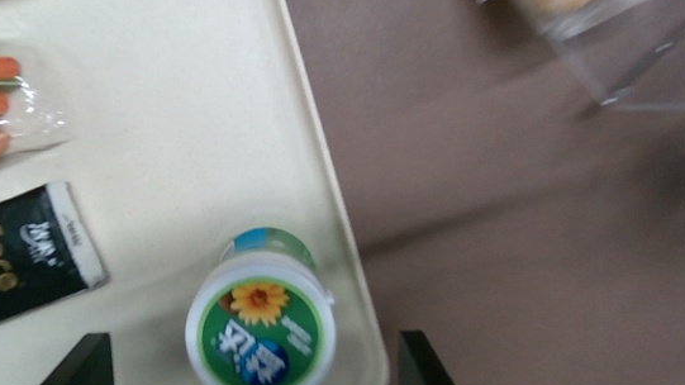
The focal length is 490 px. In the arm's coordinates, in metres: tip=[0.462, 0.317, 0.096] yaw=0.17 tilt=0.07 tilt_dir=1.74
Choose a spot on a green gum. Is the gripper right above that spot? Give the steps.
Green gum: at (260, 331)
Where the gripper would land: (263, 315)
Error right in the picture ~ -0.002 m
Error up in the picture ~ -0.005 m
Picture right, in the arm's axes = (cos(yaw), sin(yaw)) = (cos(0.17), sin(0.17)) = (0.986, 0.169)
Picture up, in the arm's axes = (-sin(yaw), cos(yaw)) = (-0.169, 0.986)
Move = error right * picture right + error up * picture up = -0.002 * (0.986, 0.169) + (-0.005) * (-0.169, 0.986) = (-0.001, -0.005) m
Target = tip + move = (0.462, 0.317) + (-0.001, -0.005) = (0.461, 0.312) m
Distance to move = sqrt((-0.001)**2 + (-0.005)**2) = 0.005 m
Lined up (within 0.02 m)? 0.005 < 0.02, so yes
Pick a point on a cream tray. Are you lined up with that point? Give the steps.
Cream tray: at (171, 93)
Where the gripper would land: (263, 315)
Error right in the picture ~ -0.050 m
Error up in the picture ~ 0.089 m
Picture right, in the arm's axes = (cos(yaw), sin(yaw)) = (cos(0.17), sin(0.17)) = (0.986, 0.169)
Picture up, in the arm's axes = (-sin(yaw), cos(yaw)) = (-0.169, 0.986)
Move = error right * picture right + error up * picture up = -0.050 * (0.986, 0.169) + 0.089 * (-0.169, 0.986) = (-0.064, 0.079) m
Target = tip + move = (0.462, 0.317) + (-0.064, 0.079) = (0.398, 0.396) m
Distance to move = sqrt((-0.064)**2 + 0.079**2) = 0.102 m
Lined up (within 0.02 m)? 0.102 >= 0.02, so no
